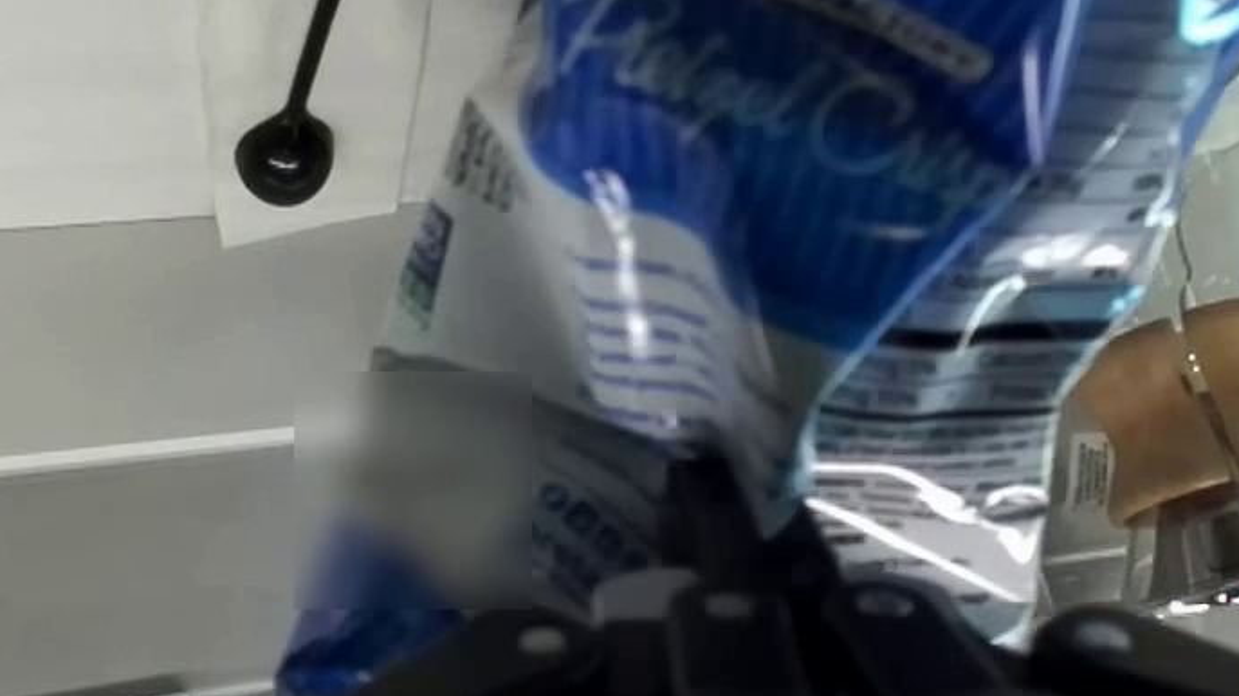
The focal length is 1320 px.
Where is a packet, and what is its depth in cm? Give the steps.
Pixel: (790, 237)
Edge pixels: (461, 117), (1104, 334)
Size in pixels = √((1104 - 461)² + (334 - 117)²) = 679 px
Physical size ≈ 7.2 cm
Distance = focal length × physical size / size in pixels = 1320 × 7.2 / 679 = 14.0 cm
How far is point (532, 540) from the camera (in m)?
0.154
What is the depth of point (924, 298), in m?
0.134
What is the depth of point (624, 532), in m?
0.151
